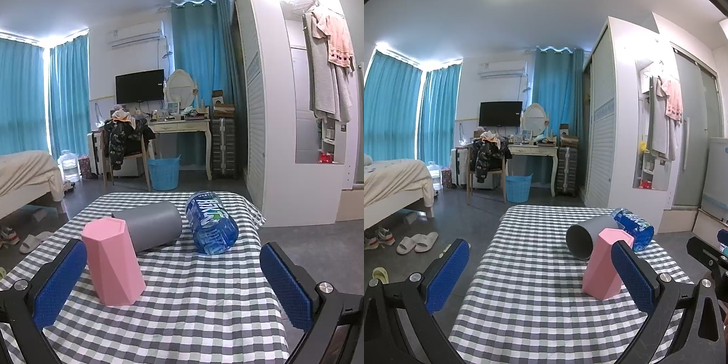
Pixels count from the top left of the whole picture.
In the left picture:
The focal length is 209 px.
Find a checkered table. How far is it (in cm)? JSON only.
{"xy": [195, 308], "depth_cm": 20.0}
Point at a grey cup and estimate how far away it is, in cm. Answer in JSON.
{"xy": [152, 229], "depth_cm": 30.6}
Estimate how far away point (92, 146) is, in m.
2.744
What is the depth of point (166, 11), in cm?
233.3
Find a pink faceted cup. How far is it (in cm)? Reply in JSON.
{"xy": [113, 260], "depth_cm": 19.7}
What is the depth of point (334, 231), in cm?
109.9
